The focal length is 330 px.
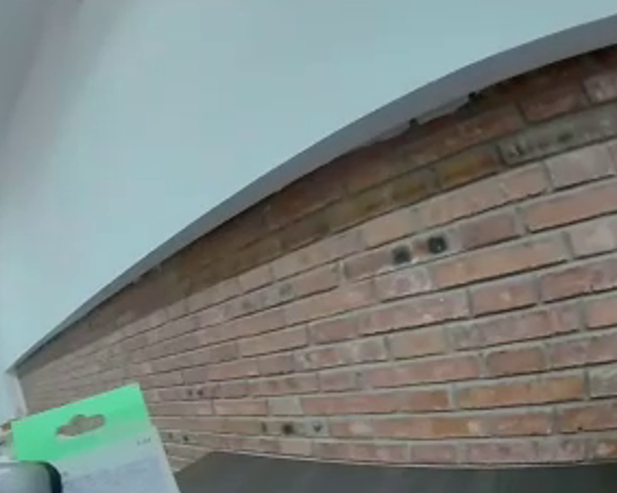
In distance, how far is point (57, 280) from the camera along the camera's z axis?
1.304 m

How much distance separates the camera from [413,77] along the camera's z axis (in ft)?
1.751

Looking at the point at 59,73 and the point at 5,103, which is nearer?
the point at 59,73

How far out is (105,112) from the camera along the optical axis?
3.376 feet

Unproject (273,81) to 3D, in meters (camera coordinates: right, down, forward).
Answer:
(-0.059, -0.332, 0.670)

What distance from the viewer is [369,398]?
26.80 inches

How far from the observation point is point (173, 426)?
1039mm

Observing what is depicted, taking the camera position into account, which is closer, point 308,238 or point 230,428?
point 308,238

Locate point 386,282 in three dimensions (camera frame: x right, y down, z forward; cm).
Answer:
(16.0, 6.9, 68.5)

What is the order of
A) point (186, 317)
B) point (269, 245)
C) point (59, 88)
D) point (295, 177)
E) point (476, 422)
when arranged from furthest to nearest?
point (59, 88)
point (186, 317)
point (269, 245)
point (295, 177)
point (476, 422)

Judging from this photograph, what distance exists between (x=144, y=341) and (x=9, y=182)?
182.8 cm

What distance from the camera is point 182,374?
39.94 inches

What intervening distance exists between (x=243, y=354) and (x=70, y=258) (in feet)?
3.060

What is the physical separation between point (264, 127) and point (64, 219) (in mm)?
1118

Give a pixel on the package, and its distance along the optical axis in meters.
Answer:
[83, 457], 0.107 meters

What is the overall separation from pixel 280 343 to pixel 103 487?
0.718m

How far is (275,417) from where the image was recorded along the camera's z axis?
2.635 ft

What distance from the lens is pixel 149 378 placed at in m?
1.126
